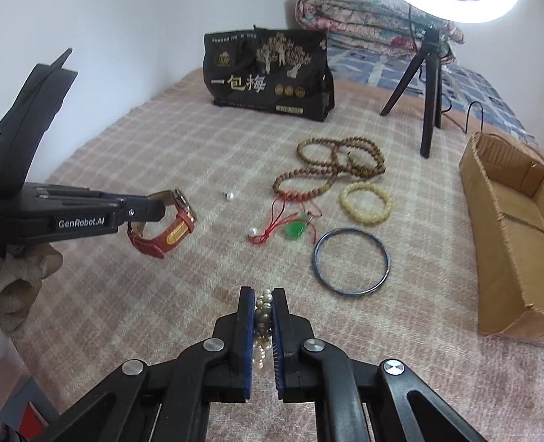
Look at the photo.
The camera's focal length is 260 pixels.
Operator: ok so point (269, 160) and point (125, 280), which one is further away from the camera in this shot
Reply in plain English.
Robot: My answer is point (269, 160).
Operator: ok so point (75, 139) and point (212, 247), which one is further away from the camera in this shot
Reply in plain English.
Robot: My answer is point (75, 139).
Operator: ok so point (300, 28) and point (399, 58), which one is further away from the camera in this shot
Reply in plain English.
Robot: My answer is point (300, 28).
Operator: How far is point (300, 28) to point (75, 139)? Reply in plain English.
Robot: I'd say 119.7 cm.
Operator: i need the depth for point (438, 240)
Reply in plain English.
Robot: Depth: 22.3 cm.
